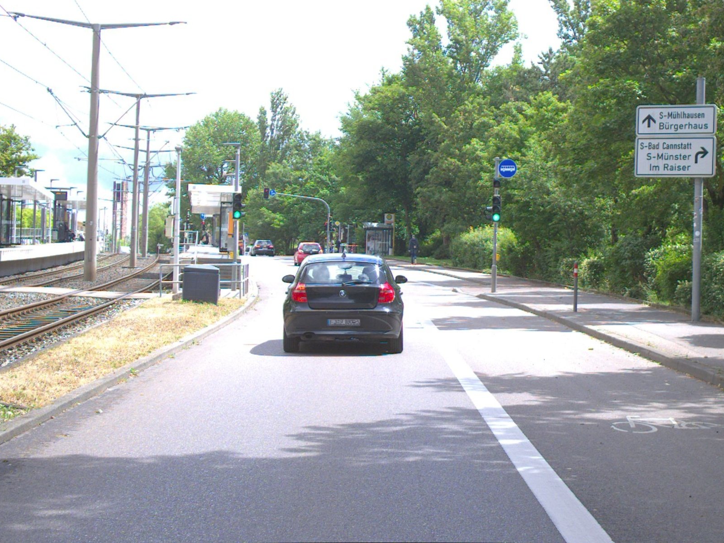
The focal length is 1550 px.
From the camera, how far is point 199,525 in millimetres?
8544

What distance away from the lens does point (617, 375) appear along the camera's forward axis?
19.0 m

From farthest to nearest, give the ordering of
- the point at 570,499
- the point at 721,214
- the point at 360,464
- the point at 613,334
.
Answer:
1. the point at 721,214
2. the point at 613,334
3. the point at 360,464
4. the point at 570,499

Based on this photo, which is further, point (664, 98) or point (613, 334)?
point (664, 98)

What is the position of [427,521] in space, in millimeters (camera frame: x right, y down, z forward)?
(364, 1380, 8628)

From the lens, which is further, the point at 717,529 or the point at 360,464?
the point at 360,464

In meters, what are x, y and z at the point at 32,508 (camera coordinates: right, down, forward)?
(-1.87, 1.34, 8.84)

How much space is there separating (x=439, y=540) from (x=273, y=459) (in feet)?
10.2

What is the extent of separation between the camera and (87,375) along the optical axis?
16.7 meters

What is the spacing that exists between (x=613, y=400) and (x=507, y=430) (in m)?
2.97

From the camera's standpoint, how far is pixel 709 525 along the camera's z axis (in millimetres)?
8609

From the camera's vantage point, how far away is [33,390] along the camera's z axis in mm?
14701

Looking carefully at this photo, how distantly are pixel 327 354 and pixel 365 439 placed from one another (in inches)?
378

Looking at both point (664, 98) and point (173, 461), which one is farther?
point (664, 98)

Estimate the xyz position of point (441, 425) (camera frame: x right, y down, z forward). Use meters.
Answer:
(0.69, 1.32, 13.33)

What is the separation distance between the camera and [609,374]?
1881 centimetres

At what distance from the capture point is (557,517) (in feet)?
29.0

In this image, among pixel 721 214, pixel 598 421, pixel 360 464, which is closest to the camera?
pixel 360 464

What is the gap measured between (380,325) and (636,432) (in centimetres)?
819

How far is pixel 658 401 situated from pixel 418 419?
318cm

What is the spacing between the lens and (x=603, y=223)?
54.2 m

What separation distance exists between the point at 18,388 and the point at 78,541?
22.4 ft

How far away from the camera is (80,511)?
8.91 metres
